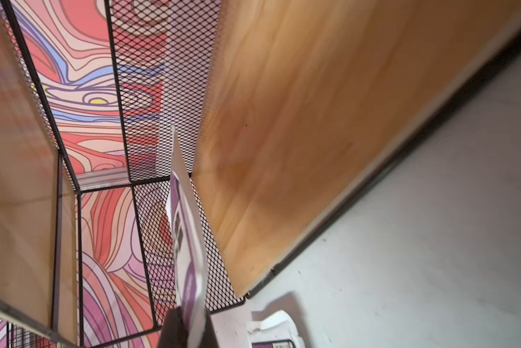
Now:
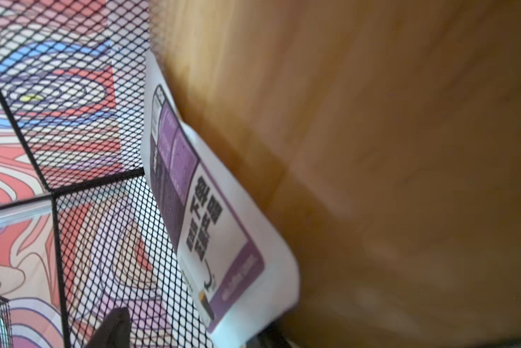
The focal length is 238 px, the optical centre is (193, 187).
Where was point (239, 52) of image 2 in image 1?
[241, 149]
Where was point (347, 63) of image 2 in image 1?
[267, 173]
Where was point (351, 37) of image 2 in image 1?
[267, 167]
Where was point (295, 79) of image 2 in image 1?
[256, 169]
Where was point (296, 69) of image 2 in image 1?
[256, 166]
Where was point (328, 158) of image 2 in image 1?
[263, 197]
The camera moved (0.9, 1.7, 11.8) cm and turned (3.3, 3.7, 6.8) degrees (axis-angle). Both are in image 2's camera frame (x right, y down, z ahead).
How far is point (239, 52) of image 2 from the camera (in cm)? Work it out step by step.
Same point in image 1: (241, 149)
Lens distortion: small, but non-square pixels can throw off triangulation
Estimated depth ≈ 7.1 cm
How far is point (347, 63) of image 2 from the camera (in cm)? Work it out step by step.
Same point in image 1: (267, 173)
Lens distortion: small, but non-square pixels can throw off triangulation
Estimated depth ≈ 4.5 cm
